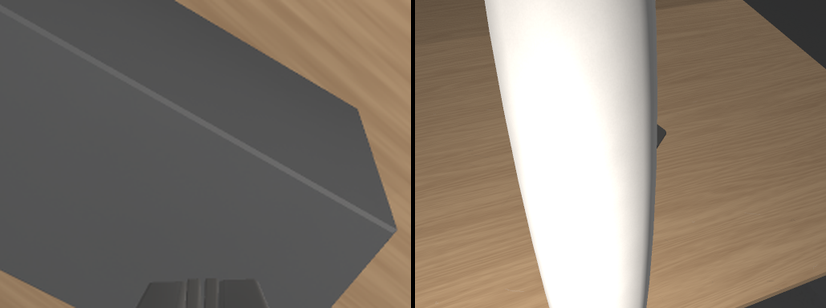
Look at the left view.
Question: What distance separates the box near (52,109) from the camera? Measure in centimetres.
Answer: 13.5 centimetres

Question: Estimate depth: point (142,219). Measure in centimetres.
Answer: 14.6 centimetres

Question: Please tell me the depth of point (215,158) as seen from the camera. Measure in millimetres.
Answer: 138 millimetres

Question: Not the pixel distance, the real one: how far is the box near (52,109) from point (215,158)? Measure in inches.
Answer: 1.3 inches

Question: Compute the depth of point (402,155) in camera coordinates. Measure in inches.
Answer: 8.0 inches

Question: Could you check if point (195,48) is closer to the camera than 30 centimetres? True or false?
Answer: True

